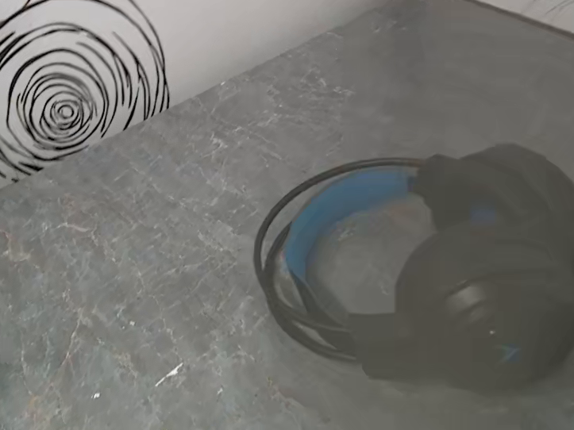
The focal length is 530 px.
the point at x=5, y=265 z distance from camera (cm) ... 49.4
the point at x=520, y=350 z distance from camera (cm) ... 34.4
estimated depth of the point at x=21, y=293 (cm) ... 47.0
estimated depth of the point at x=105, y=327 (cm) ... 43.8
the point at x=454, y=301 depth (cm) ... 33.0
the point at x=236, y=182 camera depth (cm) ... 54.7
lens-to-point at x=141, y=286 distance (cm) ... 46.5
